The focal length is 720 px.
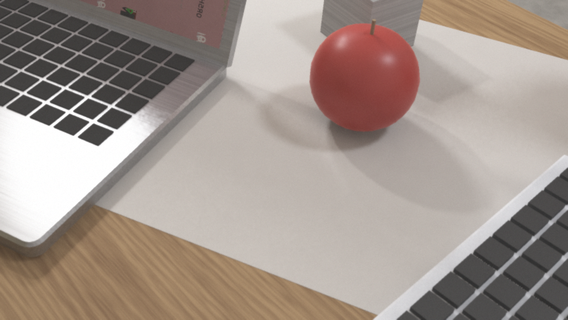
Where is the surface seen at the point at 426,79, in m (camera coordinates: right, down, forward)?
(0.108, -0.061, 0.547)

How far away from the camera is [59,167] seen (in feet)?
1.41

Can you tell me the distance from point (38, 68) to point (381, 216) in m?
0.26

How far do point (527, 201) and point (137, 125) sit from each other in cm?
24.6

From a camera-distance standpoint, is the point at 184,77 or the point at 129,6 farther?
the point at 129,6

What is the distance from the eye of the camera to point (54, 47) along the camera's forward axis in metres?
0.52

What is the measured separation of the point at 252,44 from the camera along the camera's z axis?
565 millimetres

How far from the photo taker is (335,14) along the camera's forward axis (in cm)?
56.2

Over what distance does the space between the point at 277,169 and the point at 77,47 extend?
0.596 feet

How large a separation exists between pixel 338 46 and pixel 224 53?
9.9 cm

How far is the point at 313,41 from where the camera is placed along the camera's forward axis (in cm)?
57.5

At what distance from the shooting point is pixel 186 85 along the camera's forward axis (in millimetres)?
499

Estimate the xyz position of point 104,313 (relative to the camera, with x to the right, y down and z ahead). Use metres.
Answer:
(-0.092, 0.078, 0.368)

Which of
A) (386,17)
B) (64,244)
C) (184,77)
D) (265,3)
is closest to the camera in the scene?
(64,244)

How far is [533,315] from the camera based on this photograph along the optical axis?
365 mm

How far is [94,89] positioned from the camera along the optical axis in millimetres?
488

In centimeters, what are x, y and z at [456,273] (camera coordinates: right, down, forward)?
(9.2, 6.1, 38.5)

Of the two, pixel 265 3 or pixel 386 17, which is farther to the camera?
pixel 265 3

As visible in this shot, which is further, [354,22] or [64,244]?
[354,22]

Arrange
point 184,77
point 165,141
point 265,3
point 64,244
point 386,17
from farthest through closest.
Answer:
point 265,3
point 386,17
point 184,77
point 165,141
point 64,244

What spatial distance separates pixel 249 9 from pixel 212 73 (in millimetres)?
116

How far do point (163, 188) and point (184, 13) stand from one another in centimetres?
15.1

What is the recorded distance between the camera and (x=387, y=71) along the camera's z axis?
1.471 ft
